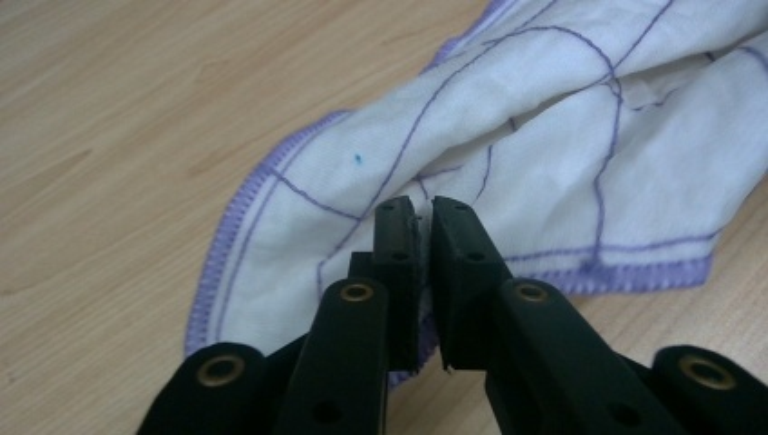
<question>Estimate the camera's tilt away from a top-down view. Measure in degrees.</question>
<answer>29</answer>
